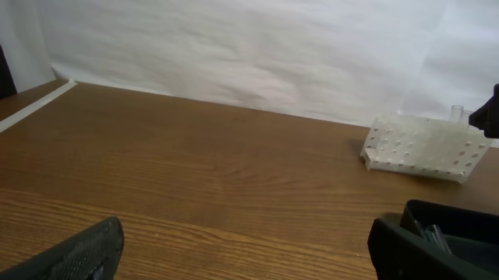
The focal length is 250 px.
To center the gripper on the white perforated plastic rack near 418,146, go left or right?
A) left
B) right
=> B
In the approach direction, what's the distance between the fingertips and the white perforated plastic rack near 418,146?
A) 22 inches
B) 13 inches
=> B
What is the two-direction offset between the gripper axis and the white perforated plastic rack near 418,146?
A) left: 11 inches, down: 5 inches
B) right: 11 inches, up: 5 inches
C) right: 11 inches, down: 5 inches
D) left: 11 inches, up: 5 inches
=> C
